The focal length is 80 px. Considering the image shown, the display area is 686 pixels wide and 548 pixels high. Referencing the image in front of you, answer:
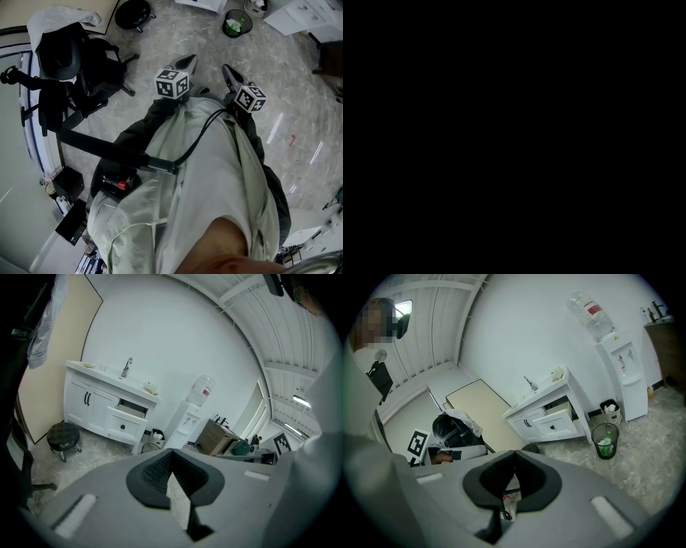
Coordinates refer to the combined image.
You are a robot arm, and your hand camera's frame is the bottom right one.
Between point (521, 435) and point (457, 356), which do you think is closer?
point (521, 435)

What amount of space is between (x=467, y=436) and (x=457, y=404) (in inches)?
40.88

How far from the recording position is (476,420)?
1.313 meters

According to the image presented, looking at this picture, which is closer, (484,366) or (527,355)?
(527,355)

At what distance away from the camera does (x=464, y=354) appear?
5.309 feet

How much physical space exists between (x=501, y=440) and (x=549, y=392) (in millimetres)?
1081

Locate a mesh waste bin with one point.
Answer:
[604, 440]

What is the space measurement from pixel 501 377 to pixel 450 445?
131.5 centimetres

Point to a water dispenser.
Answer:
[619, 376]

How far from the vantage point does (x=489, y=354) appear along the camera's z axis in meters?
1.263

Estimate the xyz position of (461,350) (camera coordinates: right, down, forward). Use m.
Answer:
(-1.447, -1.600, 1.619)

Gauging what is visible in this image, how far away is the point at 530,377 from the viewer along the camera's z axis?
3.707ft

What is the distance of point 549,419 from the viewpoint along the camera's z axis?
0.552 m

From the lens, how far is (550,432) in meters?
0.619

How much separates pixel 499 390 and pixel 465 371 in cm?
129.2

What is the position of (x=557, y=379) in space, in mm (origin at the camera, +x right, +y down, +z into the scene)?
(409, -299, 716)

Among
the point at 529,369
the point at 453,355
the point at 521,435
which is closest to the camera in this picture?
the point at 529,369

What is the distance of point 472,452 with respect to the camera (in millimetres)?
146

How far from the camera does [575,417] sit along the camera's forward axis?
66.3 centimetres
